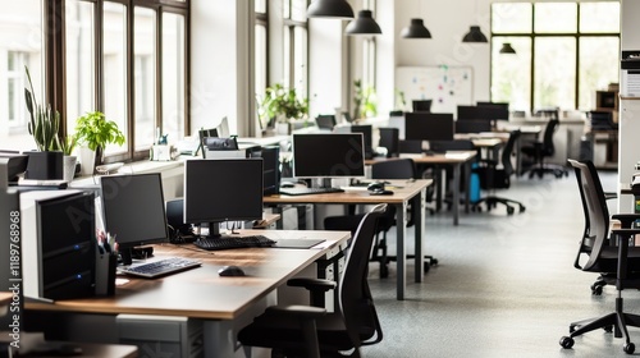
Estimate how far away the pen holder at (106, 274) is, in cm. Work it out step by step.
Opposite edges: (107, 252), (105, 296)
Real span ≈ 17.4 cm
Span in pixels = sqrt((107 - 105)^2 + (296 - 252)^2) = 44 px
Focal length ≈ 1040 px
Depth = focal length * real span / span in pixels = 1040 * 17.4 / 44 = 411.3 cm
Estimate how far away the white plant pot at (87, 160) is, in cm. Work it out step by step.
Opposite edges: (85, 146), (85, 175)
Real span ≈ 18.6 cm
Span in pixels = 175 - 146 = 29 px
Depth = focal length * real span / span in pixels = 1040 * 18.6 / 29 = 667.0 cm
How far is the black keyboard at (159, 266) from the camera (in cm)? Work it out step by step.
Opposite edges: (120, 274), (198, 261)
Real span ≈ 35.3 cm
Span in pixels = sqrt((198 - 120)^2 + (274 - 261)^2) = 79 px
Depth = focal length * real span / span in pixels = 1040 * 35.3 / 79 = 464.7 cm
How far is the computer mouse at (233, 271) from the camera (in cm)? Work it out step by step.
Opposite edges: (217, 272), (244, 272)
Real span ≈ 11.6 cm
Span in pixels = 244 - 217 = 27 px
Depth = focal length * real span / span in pixels = 1040 * 11.6 / 27 = 446.8 cm
